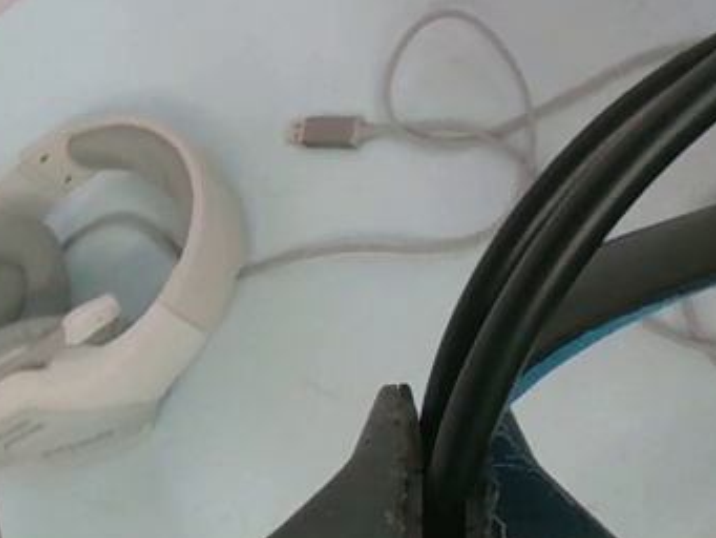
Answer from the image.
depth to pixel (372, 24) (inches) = 21
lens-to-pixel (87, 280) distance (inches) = 23
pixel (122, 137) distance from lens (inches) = 22
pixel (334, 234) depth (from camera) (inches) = 20
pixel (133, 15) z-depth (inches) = 25
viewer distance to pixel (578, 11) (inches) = 19
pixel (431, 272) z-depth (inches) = 19
